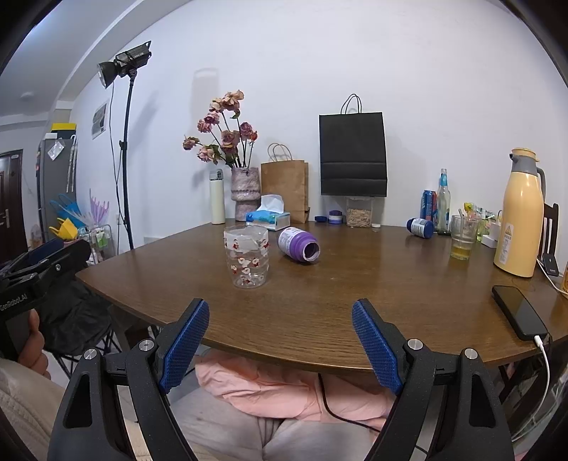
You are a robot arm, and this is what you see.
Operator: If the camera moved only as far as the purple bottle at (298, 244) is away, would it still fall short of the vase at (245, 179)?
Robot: Yes.
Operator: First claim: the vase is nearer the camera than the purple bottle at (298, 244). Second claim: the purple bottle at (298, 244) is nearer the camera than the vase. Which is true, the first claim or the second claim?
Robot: The second claim.
